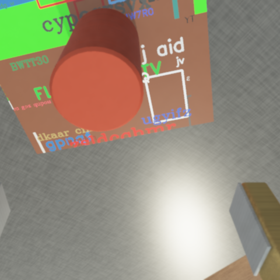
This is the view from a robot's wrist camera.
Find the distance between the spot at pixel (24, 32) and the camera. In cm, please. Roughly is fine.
About 18 cm
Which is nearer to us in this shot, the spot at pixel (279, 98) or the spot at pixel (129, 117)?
The spot at pixel (129, 117)
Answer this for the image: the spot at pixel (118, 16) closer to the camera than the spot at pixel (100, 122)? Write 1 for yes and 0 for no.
0
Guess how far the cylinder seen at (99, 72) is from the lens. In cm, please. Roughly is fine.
About 12 cm
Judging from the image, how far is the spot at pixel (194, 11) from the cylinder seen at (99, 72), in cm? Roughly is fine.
About 9 cm
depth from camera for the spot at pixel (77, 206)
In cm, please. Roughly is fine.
About 30 cm
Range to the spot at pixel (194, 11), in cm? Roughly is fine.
About 17 cm
